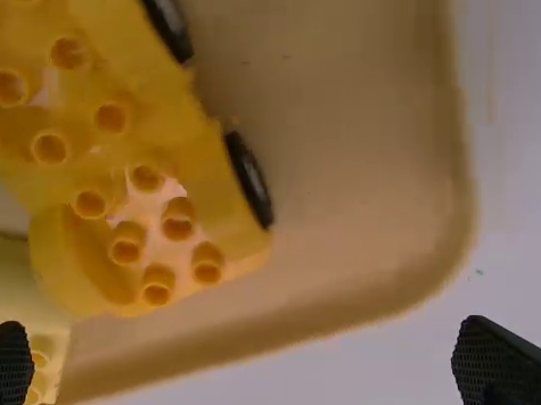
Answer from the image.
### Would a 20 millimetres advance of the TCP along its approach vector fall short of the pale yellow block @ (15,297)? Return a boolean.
true

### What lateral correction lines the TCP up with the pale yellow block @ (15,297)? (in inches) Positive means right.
-3

